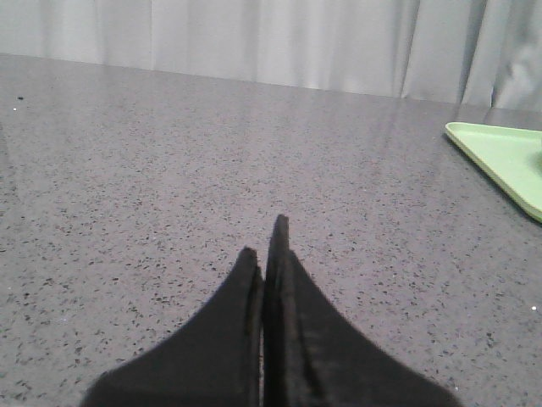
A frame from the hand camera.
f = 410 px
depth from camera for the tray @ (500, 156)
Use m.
Around 0.487 m.

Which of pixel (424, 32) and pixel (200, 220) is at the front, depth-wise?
The closer one is pixel (200, 220).

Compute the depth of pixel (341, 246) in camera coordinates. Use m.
0.283 m or so.

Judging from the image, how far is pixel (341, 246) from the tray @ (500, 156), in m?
approx 0.308 m

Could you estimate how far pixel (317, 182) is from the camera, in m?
Somewhere near 0.374 m.

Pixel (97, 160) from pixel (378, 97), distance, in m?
That's roughly 0.512 m.

